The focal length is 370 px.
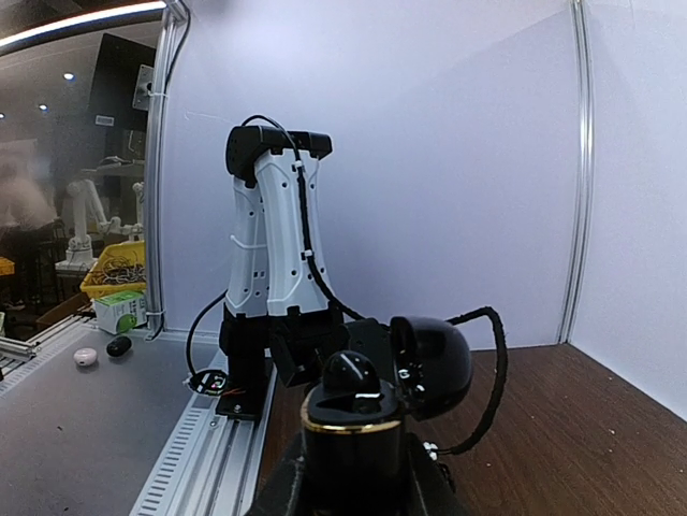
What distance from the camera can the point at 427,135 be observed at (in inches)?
29.01

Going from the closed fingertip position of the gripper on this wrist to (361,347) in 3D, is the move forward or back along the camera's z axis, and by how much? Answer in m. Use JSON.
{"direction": "forward", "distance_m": 0.197}

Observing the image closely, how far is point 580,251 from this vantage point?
80.0cm

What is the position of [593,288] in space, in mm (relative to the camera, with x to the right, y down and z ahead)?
(602, 80, 757)

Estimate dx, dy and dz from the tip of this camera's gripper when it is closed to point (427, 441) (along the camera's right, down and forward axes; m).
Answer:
(0.108, 0.202, 0.361)

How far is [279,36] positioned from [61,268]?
1.122 metres

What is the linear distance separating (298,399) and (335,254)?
316 mm

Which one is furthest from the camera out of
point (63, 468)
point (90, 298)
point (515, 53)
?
point (90, 298)

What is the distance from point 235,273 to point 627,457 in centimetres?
63.2

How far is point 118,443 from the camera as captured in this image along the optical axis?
370mm

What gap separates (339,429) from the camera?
2.45 inches

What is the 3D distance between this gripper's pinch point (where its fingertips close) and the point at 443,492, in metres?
0.035

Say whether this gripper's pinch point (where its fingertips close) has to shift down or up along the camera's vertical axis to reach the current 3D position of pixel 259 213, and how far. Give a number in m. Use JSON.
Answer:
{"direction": "up", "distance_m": 0.109}

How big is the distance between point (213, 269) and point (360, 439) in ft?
2.421

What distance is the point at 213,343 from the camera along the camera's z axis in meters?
0.720

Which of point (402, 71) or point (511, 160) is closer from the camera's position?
point (402, 71)

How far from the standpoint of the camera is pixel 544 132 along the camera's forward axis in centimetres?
75.9

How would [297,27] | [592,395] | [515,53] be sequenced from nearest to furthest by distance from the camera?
[592,395] < [297,27] < [515,53]

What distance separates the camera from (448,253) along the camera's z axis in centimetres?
78.0

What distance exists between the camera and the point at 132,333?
71.5cm

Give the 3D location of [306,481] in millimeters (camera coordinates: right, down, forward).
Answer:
(-10, 52, 73)

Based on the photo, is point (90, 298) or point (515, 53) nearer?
point (515, 53)

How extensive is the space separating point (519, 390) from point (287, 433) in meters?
0.414

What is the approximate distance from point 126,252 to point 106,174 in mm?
312

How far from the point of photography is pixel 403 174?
0.745 m

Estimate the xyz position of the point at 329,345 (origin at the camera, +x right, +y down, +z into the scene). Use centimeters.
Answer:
(-1.9, 8.4, 33.7)

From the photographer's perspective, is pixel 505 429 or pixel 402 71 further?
pixel 402 71
